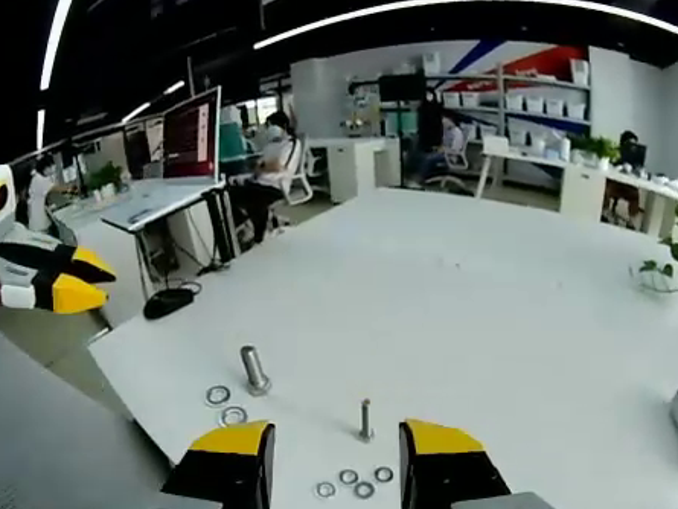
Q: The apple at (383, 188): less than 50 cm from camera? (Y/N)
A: I can't answer that: there isn't an apple in the photo.
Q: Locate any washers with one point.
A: (352, 477)
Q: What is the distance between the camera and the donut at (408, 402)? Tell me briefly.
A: I can't tell, because I don't see any donut.
